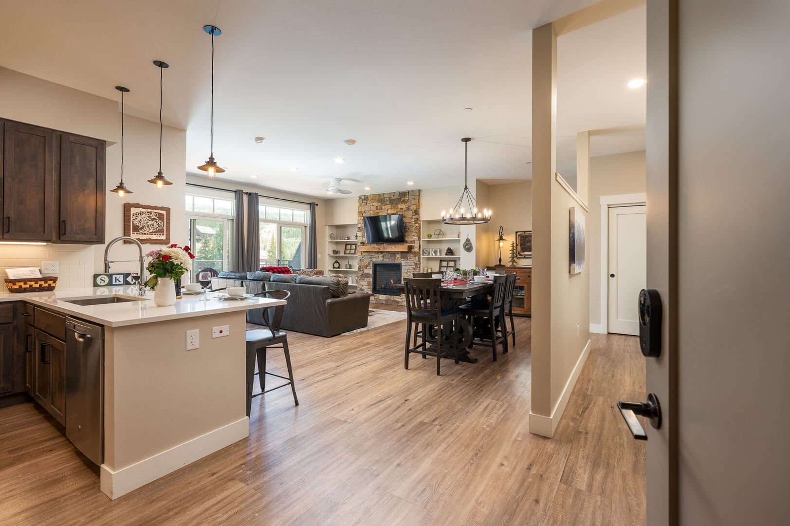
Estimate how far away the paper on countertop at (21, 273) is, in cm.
341.6
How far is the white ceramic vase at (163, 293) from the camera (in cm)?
235.0
